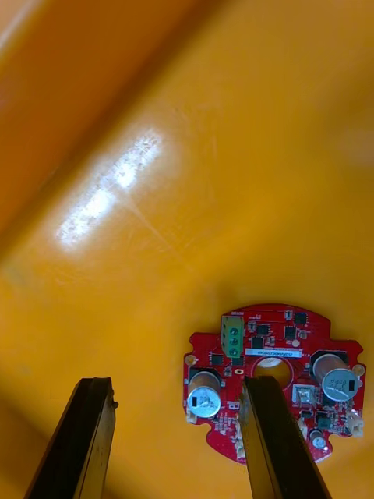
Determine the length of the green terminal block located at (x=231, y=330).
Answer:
2.0 cm.
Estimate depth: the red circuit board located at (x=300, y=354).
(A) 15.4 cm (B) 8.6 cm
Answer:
A
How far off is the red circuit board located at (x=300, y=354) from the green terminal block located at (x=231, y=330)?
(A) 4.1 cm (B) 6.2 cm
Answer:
A
